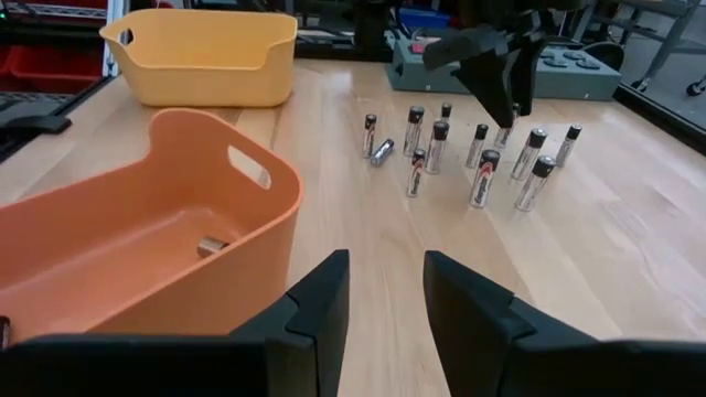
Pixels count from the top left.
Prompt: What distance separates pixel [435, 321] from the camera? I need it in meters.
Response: 0.094

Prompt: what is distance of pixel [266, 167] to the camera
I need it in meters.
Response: 0.208

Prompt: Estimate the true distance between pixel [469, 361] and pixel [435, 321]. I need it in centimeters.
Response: 2.0

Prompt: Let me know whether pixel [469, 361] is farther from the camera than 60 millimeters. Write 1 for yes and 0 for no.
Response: 1

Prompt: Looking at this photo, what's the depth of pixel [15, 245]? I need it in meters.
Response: 0.203

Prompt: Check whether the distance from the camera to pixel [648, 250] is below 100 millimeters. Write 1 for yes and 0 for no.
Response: 0

